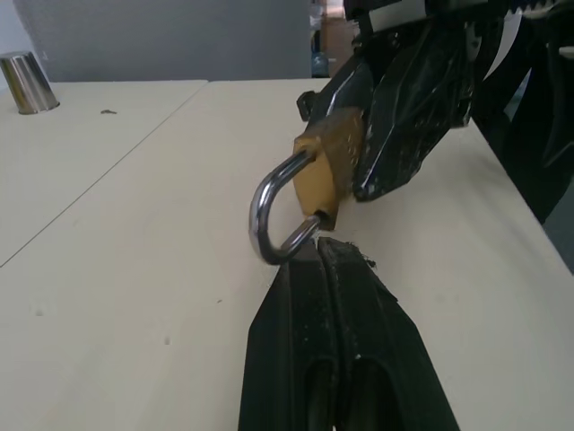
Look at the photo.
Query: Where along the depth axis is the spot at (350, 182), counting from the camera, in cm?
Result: 9.8 cm
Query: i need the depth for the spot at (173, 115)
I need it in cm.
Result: 46.0 cm
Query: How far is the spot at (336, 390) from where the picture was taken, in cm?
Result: 6.1 cm
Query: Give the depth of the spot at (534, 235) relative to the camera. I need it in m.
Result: 0.244 m
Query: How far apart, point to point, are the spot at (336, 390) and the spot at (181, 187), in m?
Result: 0.280 m
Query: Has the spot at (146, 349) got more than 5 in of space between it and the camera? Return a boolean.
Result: true
